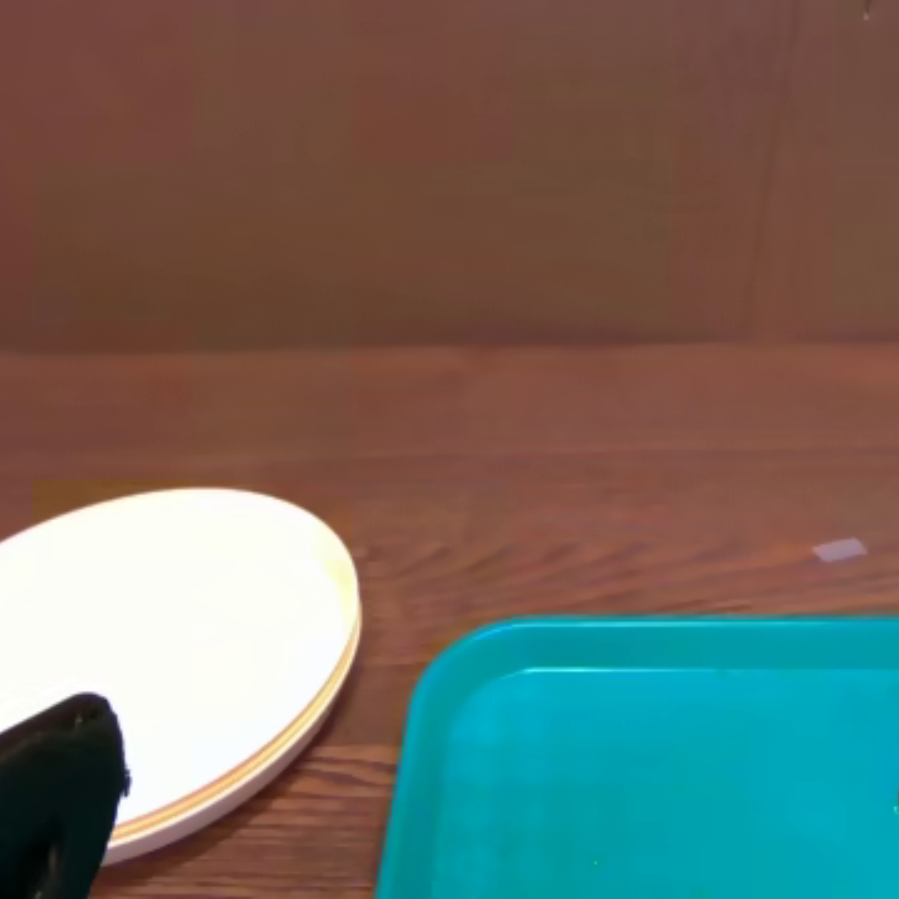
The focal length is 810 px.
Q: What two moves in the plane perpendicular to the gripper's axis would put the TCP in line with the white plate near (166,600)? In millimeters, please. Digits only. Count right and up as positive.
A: -158, -149
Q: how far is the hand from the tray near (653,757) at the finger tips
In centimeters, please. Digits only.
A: 21.3
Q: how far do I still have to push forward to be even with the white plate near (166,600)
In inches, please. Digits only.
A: 9.0
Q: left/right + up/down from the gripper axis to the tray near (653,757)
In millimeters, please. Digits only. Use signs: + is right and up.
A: 49, -153
